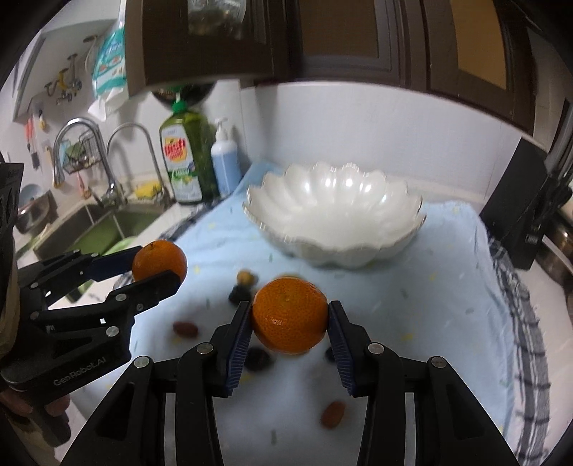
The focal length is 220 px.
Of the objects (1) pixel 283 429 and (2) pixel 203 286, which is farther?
(2) pixel 203 286

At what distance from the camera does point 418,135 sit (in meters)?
0.354

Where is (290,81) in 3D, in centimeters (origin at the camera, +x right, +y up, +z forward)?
(0.1, 36.6, 39.1)

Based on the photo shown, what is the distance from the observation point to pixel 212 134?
43.3 centimetres

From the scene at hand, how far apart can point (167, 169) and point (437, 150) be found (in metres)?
0.601

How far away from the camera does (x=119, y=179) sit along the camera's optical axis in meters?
0.655

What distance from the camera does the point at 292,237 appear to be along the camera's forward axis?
0.349 metres

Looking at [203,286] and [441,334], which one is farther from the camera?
[203,286]

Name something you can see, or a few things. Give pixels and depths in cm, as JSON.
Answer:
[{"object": "white scalloped bowl", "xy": [340, 251], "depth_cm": 23.3}]

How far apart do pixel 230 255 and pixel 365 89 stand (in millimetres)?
395

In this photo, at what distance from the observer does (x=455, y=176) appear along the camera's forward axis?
37.3cm

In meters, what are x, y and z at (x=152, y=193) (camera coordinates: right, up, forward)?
(-0.426, 0.166, 0.573)

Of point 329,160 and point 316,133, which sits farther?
point 329,160

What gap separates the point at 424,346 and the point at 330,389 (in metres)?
0.114

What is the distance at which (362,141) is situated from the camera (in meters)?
0.404

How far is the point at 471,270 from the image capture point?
0.267 metres

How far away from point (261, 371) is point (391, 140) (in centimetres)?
45.7

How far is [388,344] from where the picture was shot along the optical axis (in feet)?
0.662
